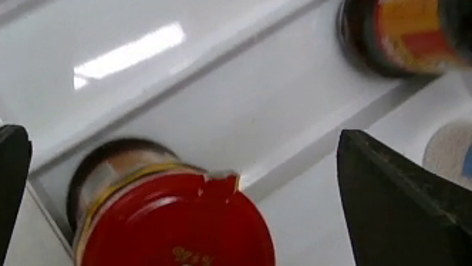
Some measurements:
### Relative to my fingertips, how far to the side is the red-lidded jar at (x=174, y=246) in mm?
3 millimetres to the left.

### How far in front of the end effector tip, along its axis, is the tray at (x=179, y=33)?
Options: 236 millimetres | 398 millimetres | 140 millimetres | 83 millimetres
140 millimetres

